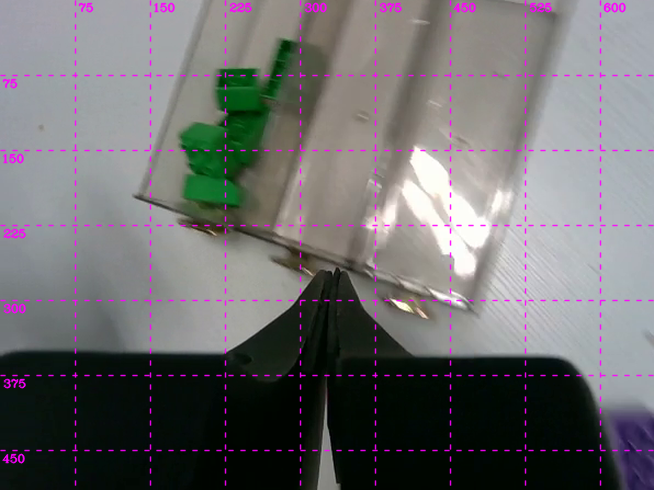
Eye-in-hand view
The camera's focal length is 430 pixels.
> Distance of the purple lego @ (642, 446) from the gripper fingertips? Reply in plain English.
The straight-line distance between the gripper tips and the purple lego @ (642, 446) is 23.6 centimetres.
